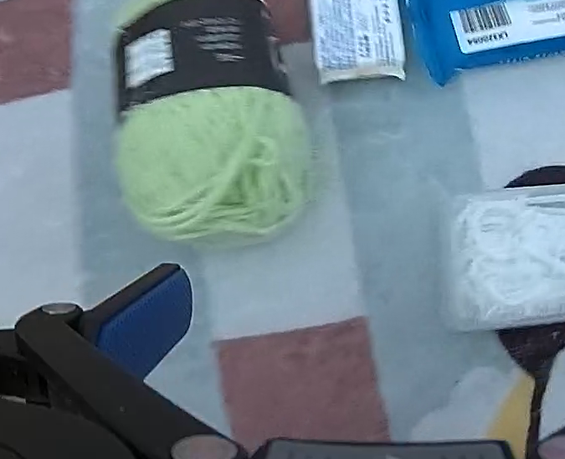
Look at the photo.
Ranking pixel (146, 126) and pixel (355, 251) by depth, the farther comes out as pixel (355, 251).
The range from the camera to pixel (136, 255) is 12 inches.
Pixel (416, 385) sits 11 inches from the camera.
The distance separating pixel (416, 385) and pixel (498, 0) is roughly 7 inches.
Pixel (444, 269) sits 10 inches from the camera.
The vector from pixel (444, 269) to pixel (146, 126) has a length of 5 inches.
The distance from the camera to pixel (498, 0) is 11 inches.
